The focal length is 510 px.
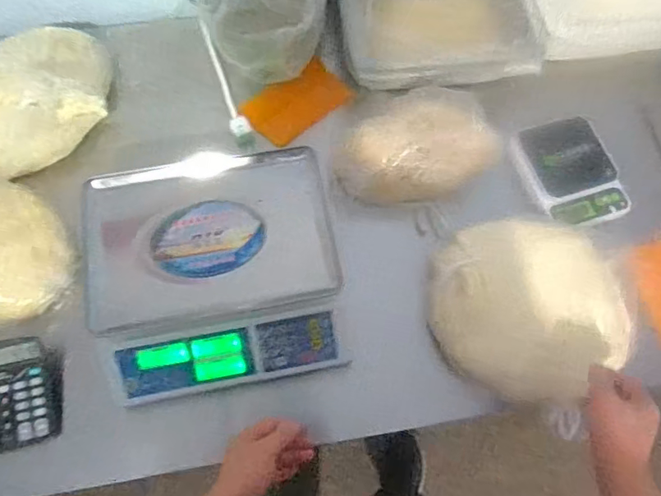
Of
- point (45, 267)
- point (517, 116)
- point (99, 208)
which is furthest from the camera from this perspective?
point (517, 116)

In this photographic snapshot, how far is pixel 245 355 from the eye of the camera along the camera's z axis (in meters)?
0.70

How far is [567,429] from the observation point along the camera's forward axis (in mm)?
716

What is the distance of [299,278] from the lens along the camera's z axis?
689 mm

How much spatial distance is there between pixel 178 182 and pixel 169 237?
0.08m

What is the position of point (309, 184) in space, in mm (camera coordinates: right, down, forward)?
(-29, -88, 708)

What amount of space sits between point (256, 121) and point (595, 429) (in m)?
0.67

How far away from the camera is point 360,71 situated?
2.784 feet

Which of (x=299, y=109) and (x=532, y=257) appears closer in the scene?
(x=532, y=257)

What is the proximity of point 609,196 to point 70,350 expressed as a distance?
2.875 feet

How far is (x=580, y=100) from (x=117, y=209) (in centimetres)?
85.5

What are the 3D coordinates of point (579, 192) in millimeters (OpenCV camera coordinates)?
(407, -91, 833)

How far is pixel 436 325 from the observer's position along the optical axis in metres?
0.75

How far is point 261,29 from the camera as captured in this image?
838mm

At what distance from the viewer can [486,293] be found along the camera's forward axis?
711mm

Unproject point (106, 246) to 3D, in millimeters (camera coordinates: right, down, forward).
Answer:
(-297, -2, 674)

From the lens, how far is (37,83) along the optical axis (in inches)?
31.54

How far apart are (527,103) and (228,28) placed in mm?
592

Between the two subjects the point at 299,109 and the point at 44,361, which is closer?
the point at 44,361

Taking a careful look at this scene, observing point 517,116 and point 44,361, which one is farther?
point 517,116

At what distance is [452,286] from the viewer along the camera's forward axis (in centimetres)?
73.2

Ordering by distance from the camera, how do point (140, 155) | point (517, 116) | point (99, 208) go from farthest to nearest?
point (517, 116) > point (140, 155) > point (99, 208)

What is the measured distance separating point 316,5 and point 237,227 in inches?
16.39
